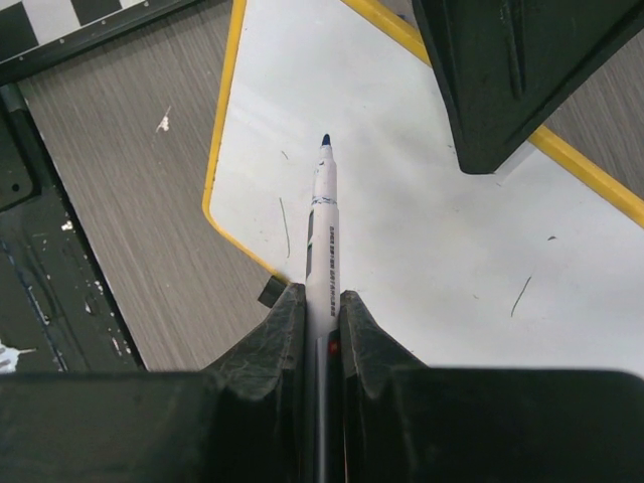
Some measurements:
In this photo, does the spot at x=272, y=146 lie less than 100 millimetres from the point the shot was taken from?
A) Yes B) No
B
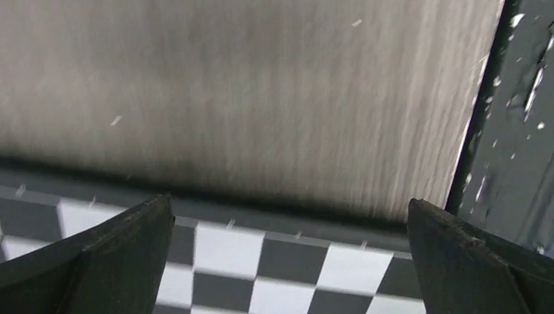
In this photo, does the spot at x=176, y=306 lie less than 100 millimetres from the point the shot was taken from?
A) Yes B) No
B
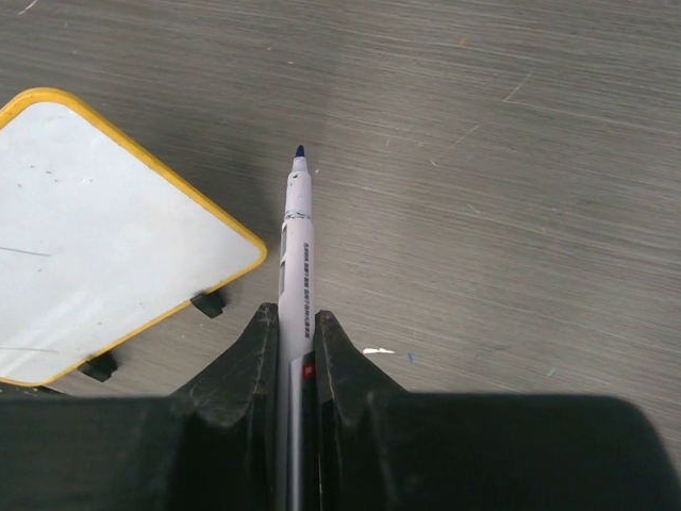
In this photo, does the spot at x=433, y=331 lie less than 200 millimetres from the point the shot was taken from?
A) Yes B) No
B
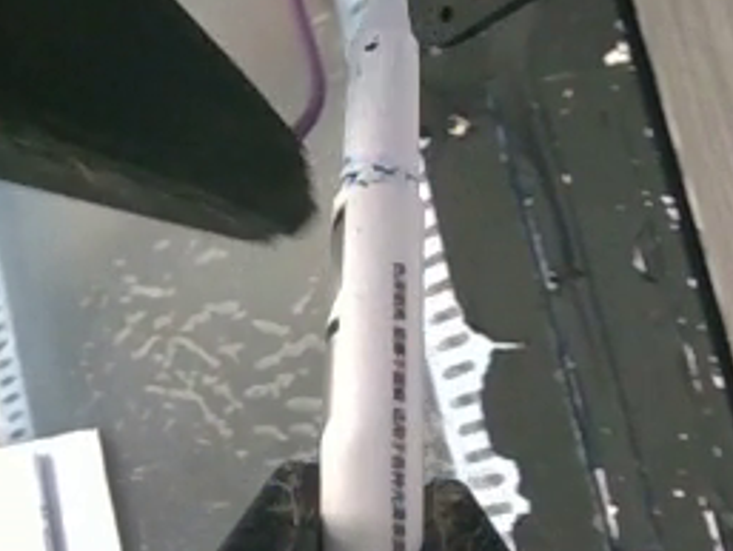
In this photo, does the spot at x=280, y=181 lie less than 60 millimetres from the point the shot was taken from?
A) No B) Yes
A
